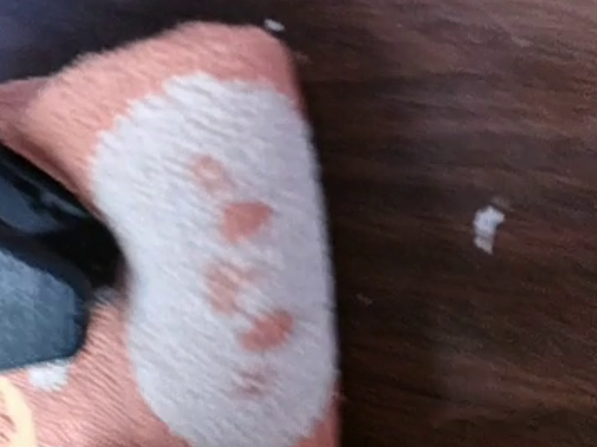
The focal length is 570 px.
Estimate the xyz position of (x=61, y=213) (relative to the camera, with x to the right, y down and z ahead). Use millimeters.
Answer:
(-38, -1, 85)

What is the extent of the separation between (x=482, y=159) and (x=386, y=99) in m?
0.018

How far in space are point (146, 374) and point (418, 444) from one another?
49mm

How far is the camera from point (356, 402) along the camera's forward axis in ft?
0.324

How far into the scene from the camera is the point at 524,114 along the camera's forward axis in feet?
0.259

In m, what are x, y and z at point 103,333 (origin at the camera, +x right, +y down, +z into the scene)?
(-0.031, 0.018, 0.087)

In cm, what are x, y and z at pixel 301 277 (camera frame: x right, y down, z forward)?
(0.0, 0.7, 7.8)

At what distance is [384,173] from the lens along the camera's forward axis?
90 millimetres

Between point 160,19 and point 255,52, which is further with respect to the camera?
point 160,19

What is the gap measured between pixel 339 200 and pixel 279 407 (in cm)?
3.5

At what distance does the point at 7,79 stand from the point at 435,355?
119 millimetres

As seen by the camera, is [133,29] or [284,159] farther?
[133,29]

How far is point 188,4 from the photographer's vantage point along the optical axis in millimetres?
101

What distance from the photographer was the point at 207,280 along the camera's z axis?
0.075m

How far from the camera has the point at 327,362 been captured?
0.082 metres

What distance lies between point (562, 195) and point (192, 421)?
6.4 centimetres

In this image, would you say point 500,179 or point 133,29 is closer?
point 500,179

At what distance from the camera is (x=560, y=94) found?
76 mm

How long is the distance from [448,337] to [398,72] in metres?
0.043

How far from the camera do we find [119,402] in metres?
0.086

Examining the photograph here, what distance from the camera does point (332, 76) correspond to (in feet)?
0.300
